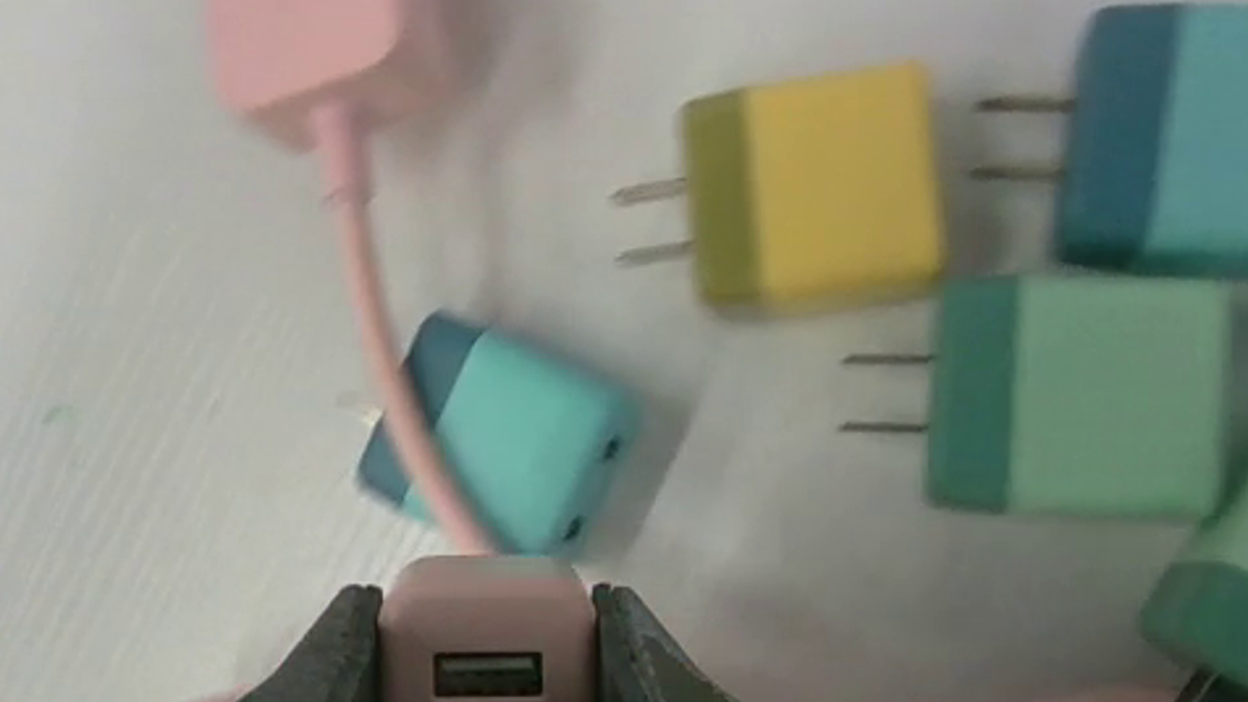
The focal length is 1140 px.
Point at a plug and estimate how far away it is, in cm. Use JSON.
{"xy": [1230, 134], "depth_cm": 17.9}
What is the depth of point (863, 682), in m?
0.221
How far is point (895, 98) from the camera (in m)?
0.200
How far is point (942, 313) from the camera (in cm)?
19.8
